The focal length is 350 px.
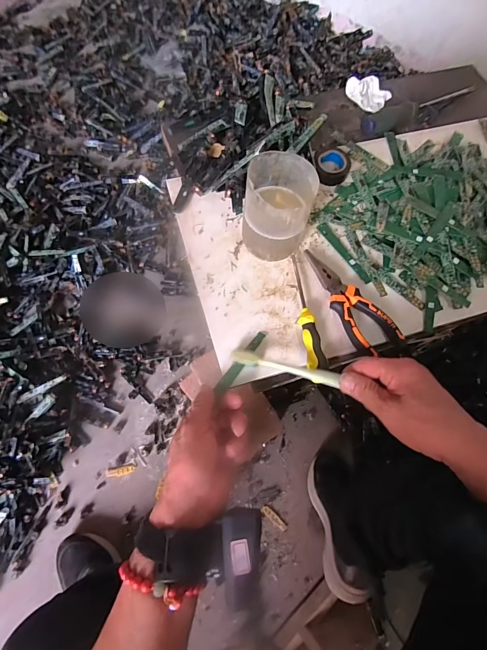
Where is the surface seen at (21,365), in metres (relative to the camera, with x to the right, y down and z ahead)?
(-0.473, 0.086, 0.745)

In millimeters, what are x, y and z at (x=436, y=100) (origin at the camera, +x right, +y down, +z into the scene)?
(310, -361, 562)

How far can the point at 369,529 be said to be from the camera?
1.792 feet

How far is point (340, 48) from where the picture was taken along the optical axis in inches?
44.20

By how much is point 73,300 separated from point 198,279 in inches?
22.11

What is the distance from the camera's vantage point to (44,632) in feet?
0.99

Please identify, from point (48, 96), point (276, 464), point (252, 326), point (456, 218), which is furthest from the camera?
point (48, 96)

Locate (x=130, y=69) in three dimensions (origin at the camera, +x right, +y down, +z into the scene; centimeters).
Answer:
(-35.5, -80.4, 109.8)

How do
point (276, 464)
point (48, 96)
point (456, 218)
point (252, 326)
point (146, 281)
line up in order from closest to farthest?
point (252, 326), point (456, 218), point (276, 464), point (146, 281), point (48, 96)

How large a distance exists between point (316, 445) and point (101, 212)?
0.79m

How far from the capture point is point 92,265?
2.775 ft

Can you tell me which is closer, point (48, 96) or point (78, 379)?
point (78, 379)

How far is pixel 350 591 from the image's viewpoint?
1.906 feet

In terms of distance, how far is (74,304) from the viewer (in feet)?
2.78

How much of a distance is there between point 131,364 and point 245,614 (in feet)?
1.76

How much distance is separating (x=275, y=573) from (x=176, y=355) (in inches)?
19.24

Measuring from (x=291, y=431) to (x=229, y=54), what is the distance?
1.18 metres

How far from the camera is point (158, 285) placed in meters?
0.87

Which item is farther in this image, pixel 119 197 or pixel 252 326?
pixel 119 197

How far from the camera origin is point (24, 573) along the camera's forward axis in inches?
25.73

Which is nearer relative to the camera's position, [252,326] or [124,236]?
[252,326]

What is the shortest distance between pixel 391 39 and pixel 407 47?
5.6 cm

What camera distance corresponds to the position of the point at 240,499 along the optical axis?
2.375ft
